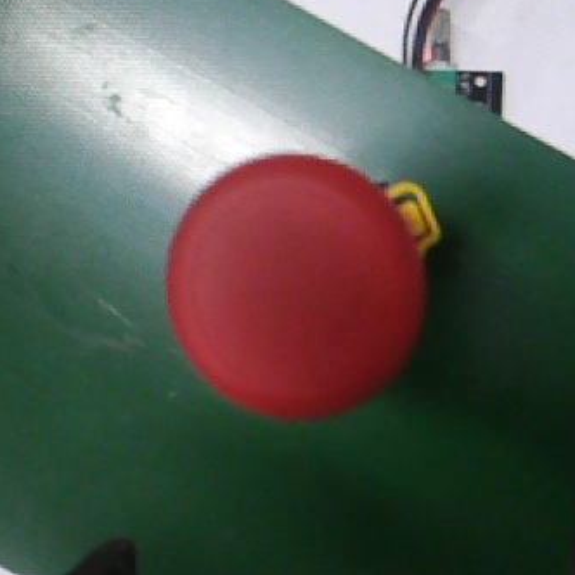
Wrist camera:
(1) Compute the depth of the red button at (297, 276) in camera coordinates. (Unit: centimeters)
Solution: It's about 9.2 centimeters away.
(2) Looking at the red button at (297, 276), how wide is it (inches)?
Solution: Approximately 1.1 inches.
